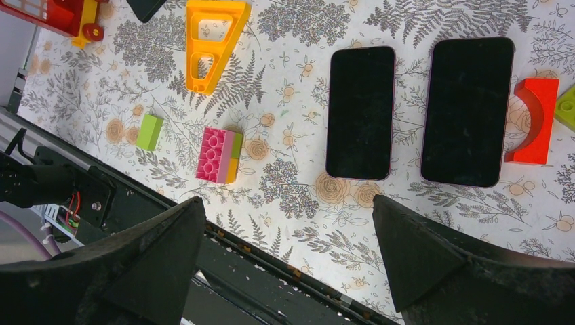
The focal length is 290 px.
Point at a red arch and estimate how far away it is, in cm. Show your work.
Location: (536, 122)
Opposite edges: (526, 163), (538, 78)
Size in pixels = √((538 - 526)² + (163 - 78)²) = 86 px
Physical size ≈ 7.6 cm
Distance = focal length · physical size / size in pixels = 290 · 7.6 / 86 = 25.6 cm
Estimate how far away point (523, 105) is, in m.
0.279
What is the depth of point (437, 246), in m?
0.084
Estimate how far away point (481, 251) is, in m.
0.077
